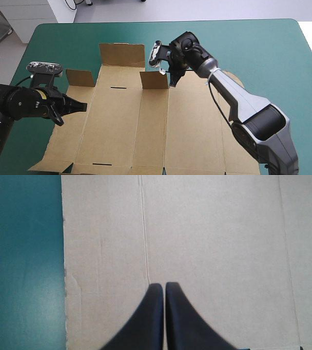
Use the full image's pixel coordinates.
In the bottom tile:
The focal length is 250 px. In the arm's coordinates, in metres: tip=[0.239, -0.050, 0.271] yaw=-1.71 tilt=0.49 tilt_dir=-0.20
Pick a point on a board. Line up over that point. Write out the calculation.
Board: at (103, 247)
Going straight down, the gripper lands at: (158, 279)
Error right in the picture ≈ -0.069 m
Error up in the picture ≈ 0.042 m
Picture right, in the arm's axes = (cos(yaw), sin(yaw)) = (cos(-1.71), sin(-1.71)) = (-0.139, -0.990)
Picture up, in the arm's axes = (-sin(yaw), cos(yaw)) = (0.990, -0.139)
Move = error right × picture right + error up × picture up = -0.069 × (-0.139, -0.990) + 0.042 × (0.990, -0.139) = (0.051, 0.062) m
New position = tip + move = (0.239, -0.050) + (0.051, 0.062) = (0.290, 0.012) m
Length of the move = √(0.051² + 0.062²) = 0.080 m
Lined up to begin with (within 0.02 m)? 0.080 ≥ 0.02, so no
